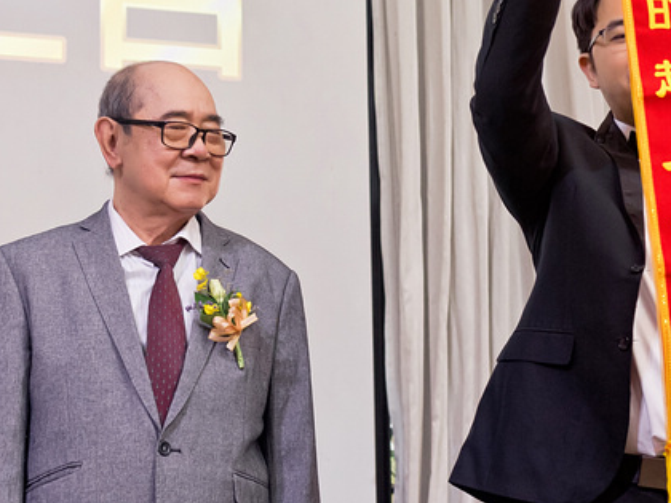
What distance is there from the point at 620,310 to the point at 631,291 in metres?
0.03

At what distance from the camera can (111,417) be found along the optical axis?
2078 millimetres

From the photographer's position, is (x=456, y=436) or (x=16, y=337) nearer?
(x=16, y=337)

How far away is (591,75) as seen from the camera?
2004mm

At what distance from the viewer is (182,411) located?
6.88ft

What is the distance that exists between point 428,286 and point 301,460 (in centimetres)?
221

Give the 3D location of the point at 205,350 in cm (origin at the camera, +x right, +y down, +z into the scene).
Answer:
(-21, 16, 215)

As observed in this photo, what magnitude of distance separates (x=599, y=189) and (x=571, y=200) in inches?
1.9

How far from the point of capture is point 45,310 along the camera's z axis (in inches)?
83.9

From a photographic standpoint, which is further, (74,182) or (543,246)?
(74,182)

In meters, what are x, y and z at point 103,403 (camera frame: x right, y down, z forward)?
(-0.37, 0.24, 2.09)

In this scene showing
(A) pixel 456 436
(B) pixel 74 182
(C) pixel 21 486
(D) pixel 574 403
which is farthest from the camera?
(A) pixel 456 436

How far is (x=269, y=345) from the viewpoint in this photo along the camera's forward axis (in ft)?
7.41

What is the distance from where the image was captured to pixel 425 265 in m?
4.40

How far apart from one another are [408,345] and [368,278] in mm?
426

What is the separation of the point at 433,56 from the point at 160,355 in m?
2.55

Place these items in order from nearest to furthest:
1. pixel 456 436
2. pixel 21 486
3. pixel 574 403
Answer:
pixel 574 403 < pixel 21 486 < pixel 456 436

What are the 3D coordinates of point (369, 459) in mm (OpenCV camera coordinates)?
(104, 623, 3861)

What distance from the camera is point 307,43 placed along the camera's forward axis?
3945 millimetres

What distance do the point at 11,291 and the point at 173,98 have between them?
428 millimetres

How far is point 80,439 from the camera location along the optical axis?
81.5 inches

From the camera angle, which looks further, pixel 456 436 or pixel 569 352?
pixel 456 436

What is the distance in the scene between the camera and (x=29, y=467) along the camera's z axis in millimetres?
2095
